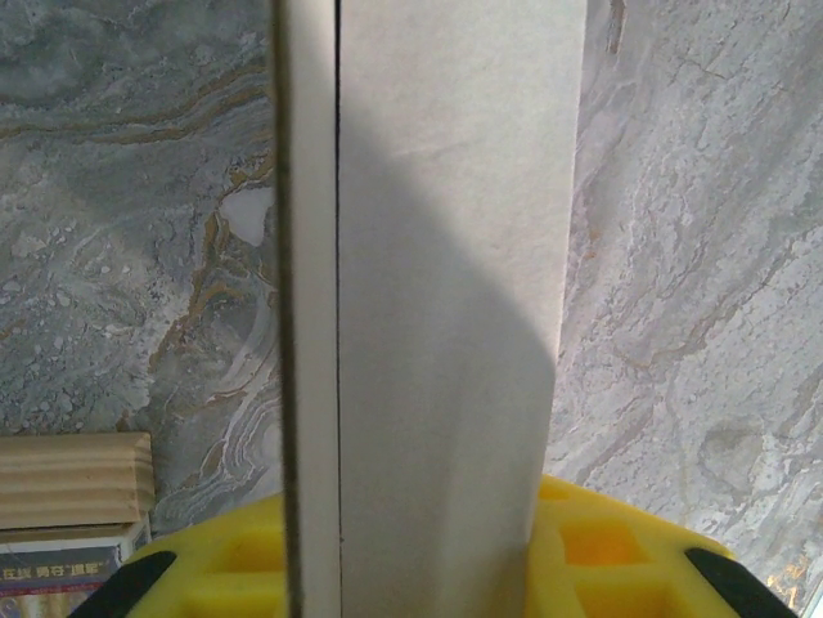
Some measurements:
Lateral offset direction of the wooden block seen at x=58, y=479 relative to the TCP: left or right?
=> left
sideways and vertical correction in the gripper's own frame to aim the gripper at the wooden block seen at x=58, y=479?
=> left: 12.6 centimetres, down: 5.5 centimetres
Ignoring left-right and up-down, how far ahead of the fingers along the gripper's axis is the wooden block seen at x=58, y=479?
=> 6.0 centimetres
